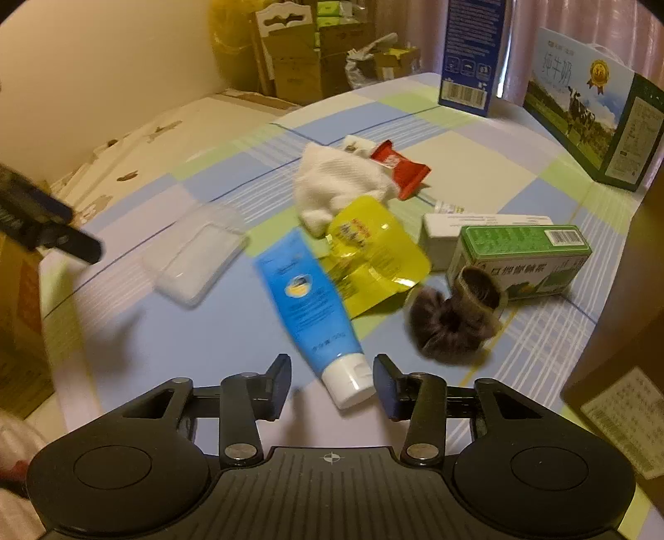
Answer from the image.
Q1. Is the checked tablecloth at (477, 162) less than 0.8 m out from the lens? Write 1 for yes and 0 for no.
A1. 1

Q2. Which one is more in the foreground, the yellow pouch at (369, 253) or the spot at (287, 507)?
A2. The spot at (287, 507).

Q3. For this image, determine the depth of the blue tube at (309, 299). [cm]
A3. 18.9 cm.

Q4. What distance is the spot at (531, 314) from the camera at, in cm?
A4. 21.3 cm.

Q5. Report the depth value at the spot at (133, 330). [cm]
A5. 21.3 cm.

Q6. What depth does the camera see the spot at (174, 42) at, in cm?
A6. 102.2 cm.

